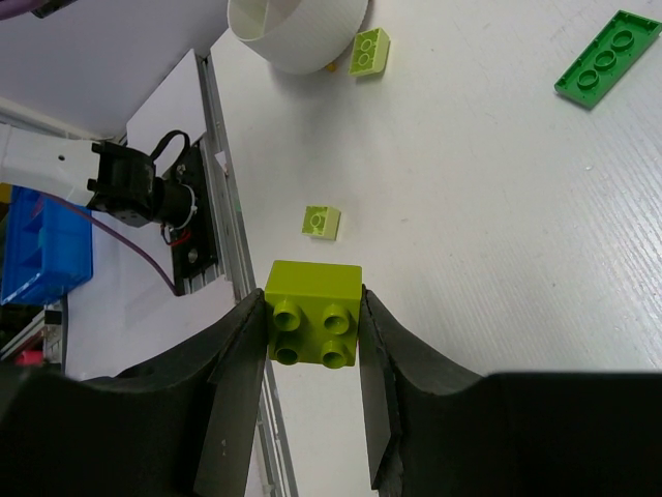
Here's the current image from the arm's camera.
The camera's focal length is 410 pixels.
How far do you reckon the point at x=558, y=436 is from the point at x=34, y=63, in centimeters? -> The distance is about 86.0 cm.
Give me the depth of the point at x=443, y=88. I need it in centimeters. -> Looks like 38.2 cm.
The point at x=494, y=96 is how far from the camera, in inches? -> That's 13.8 in.
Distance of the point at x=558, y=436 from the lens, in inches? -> About 1.2 in.
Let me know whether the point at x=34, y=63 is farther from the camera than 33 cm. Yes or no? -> yes
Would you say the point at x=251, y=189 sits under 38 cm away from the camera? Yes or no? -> no
